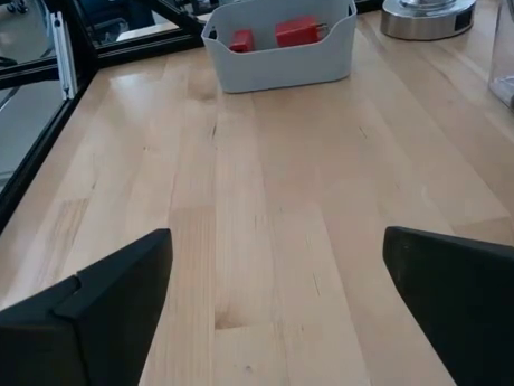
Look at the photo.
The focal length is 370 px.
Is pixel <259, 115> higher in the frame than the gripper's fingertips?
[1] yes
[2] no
[1] yes
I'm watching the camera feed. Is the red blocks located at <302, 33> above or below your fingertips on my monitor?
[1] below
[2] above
[2] above
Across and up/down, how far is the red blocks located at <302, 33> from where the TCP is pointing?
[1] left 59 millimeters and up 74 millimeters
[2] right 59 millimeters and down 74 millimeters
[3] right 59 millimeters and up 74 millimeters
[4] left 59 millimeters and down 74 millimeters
[3] right 59 millimeters and up 74 millimeters
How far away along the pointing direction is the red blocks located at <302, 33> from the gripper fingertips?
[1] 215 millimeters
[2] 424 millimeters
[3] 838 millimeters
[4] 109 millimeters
[2] 424 millimeters
